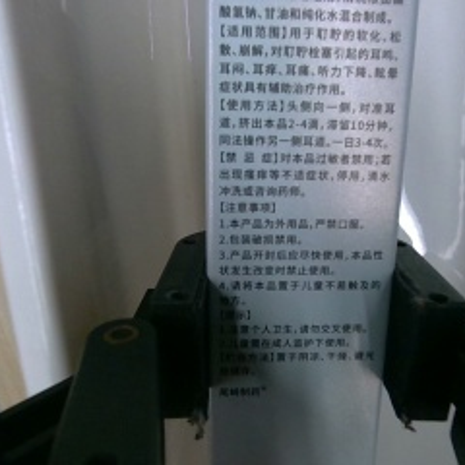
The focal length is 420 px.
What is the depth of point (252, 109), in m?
0.075
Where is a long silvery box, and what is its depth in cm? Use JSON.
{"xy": [312, 59], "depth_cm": 7.4}
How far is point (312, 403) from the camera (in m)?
0.087
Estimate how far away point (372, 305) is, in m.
0.084
